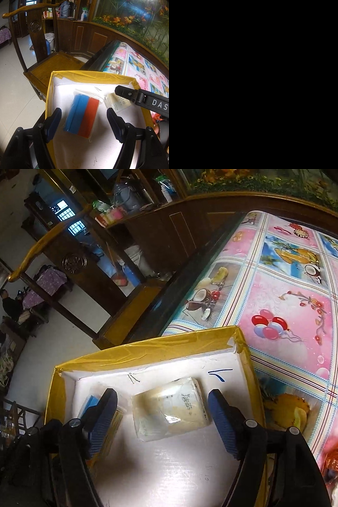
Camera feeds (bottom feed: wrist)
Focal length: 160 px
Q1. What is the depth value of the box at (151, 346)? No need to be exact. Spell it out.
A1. Fifteen centimetres

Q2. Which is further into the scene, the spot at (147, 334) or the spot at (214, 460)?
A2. The spot at (147, 334)

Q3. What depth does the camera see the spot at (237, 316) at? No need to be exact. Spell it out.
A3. Eighteen centimetres

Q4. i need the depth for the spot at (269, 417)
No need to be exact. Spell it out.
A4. Eleven centimetres

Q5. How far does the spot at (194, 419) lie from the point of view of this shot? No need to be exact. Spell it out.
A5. Twelve centimetres

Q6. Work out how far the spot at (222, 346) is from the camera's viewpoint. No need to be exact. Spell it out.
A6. Fifteen centimetres

